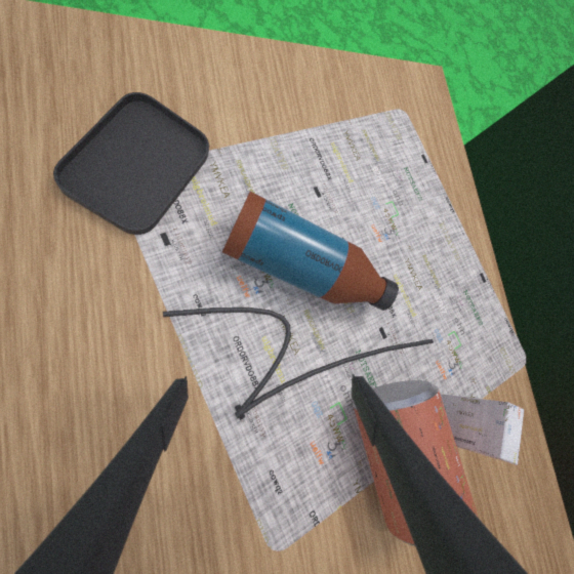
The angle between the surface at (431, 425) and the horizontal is 0 degrees.
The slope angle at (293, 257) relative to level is 36 degrees.
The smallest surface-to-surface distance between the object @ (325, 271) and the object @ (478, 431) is 10.8cm.
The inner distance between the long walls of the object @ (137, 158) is 8.3cm.
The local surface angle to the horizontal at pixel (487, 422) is 90 degrees.
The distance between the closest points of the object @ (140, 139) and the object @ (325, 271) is 5.3cm.
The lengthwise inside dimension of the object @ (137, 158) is 11.5cm.
